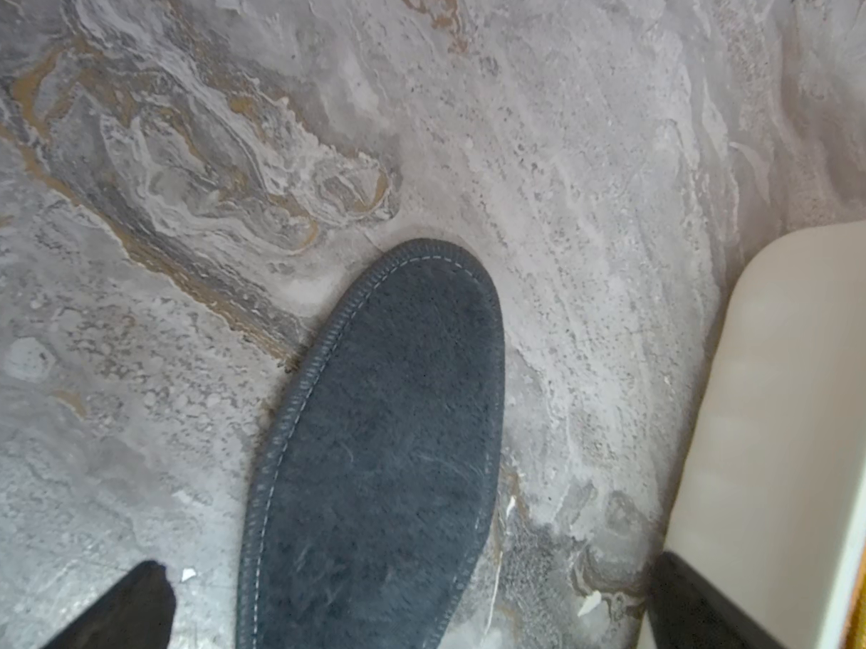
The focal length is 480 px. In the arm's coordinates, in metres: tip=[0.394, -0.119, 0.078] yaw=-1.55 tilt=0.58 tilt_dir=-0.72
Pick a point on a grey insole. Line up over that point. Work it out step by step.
Grey insole: at (375, 461)
Spot straight below the gripper: (335, 472)
Error right in the picture ≈ 0.013 m
Error up in the picture ≈ 0.001 m
Picture right, in the arm's axes = (cos(yaw), sin(yaw)) = (cos(-1.55), sin(-1.55)) = (0.021, -1.000)
Picture up, in the arm's axes = (-sin(yaw), cos(yaw)) = (1.000, 0.021)
Move = error right × picture right + error up × picture up = 0.013 × (0.021, -1.000) + 0.001 × (1.000, 0.021) = (0.001, -0.013) m
New position = tip + move = (0.394, -0.119) + (0.001, -0.013) = (0.395, -0.132) m
Distance to move = √(0.001² + (-0.013)²) = 0.013 m
Already lined up (within 0.02 m)? 0.013 < 0.02, so yes
